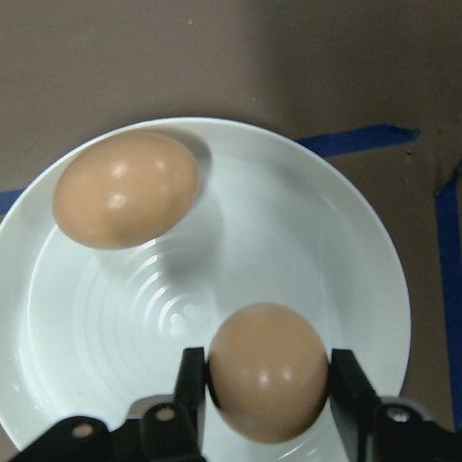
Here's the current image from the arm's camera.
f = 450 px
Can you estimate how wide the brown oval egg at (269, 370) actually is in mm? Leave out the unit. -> 36
